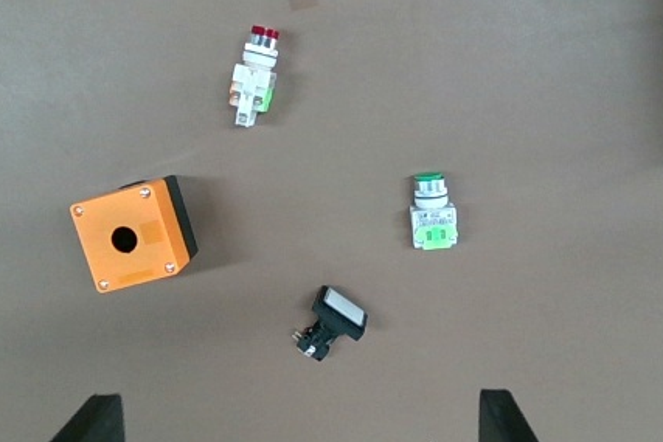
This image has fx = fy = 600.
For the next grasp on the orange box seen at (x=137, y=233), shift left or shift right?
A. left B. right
A.

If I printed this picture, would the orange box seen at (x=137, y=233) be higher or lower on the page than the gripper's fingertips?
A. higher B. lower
A.

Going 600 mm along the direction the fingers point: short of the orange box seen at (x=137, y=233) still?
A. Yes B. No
B.

